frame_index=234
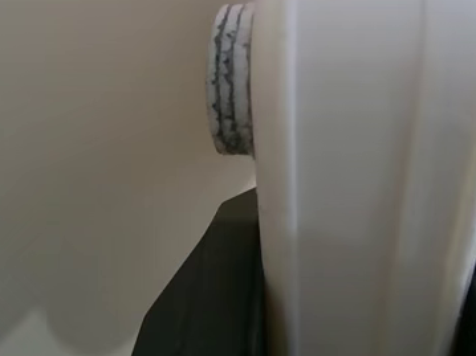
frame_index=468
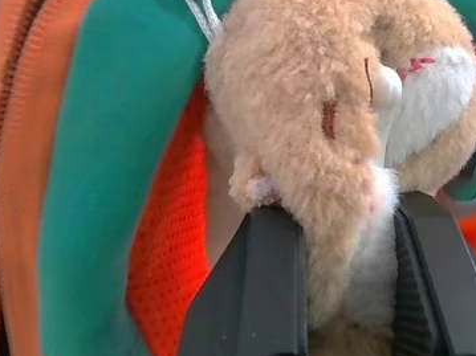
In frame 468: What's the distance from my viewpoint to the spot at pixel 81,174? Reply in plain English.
It's about 3.5 inches away.
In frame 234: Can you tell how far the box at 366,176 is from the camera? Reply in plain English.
Estimated at 2.1 inches.
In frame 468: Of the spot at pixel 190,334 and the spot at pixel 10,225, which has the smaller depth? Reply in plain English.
I'd say the spot at pixel 190,334.
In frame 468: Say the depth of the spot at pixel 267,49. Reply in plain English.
Depth: 3.1 inches.
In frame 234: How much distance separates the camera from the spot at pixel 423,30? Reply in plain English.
Its depth is about 2.0 inches.
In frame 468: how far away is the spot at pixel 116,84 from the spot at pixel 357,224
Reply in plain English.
Around 1.8 inches, point to point.
